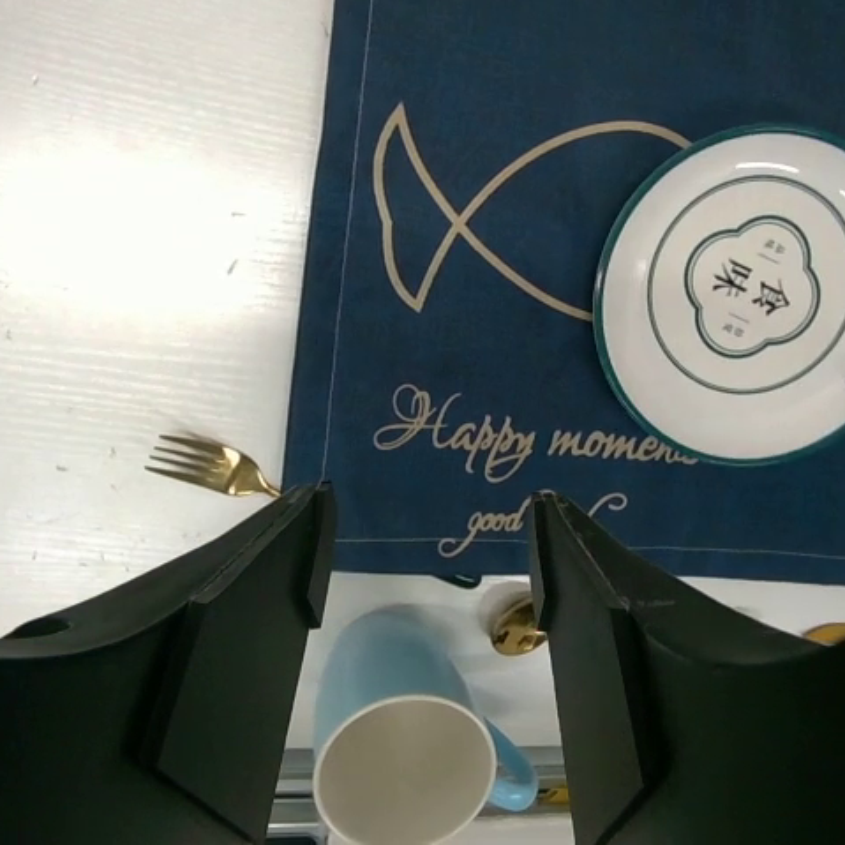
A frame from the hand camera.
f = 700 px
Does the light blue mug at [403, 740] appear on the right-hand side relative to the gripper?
no
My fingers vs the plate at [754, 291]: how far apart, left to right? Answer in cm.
17.7 cm right
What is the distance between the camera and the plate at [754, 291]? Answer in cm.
approx. 39.8 cm
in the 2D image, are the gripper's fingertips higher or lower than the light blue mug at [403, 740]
higher
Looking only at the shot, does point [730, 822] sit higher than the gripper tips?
no
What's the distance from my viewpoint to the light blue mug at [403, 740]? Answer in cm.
approx. 33.2 cm
